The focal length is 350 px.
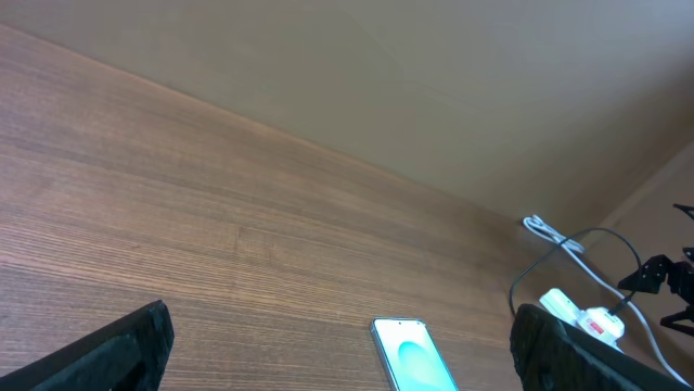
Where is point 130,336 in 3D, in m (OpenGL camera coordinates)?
(-0.047, -0.030, -0.076)

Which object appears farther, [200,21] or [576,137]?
[576,137]

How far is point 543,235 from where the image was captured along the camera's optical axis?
0.89m

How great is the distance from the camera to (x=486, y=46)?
23.73 inches

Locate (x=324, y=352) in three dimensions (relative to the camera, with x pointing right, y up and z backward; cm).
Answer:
(-1.9, -13.3, -29.9)

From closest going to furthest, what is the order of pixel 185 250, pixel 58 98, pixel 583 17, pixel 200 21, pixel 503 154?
pixel 185 250, pixel 58 98, pixel 200 21, pixel 583 17, pixel 503 154

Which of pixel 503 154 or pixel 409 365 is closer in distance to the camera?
pixel 409 365

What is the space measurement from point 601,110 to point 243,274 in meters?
0.80

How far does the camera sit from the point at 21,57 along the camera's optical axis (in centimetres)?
41.8

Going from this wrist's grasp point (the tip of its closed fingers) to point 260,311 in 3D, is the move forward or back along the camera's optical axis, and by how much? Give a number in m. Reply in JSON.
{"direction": "forward", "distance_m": 0.205}

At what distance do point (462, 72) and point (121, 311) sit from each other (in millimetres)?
605

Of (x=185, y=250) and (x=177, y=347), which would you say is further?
(x=185, y=250)

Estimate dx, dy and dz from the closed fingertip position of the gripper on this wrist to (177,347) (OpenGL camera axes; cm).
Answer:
(-11.8, -7.1, -14.8)

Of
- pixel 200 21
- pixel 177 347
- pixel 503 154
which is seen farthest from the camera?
pixel 503 154

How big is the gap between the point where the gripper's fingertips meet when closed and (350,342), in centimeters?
24.7

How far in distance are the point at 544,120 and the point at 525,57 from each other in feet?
0.52

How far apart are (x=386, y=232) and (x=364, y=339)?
20.4cm

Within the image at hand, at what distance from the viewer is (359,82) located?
0.60 meters

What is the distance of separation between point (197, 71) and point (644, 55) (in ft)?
2.70

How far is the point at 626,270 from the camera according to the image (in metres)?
0.89

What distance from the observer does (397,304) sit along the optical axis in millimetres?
396

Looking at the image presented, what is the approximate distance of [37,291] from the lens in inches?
8.93

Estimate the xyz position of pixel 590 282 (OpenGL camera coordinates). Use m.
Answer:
(0.554, -0.196, -0.793)

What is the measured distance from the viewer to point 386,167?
717 mm

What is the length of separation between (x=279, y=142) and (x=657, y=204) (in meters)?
0.94

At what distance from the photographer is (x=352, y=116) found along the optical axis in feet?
2.08

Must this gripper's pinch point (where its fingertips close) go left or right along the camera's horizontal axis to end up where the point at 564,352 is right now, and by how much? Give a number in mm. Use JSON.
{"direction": "right", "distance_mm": 47}
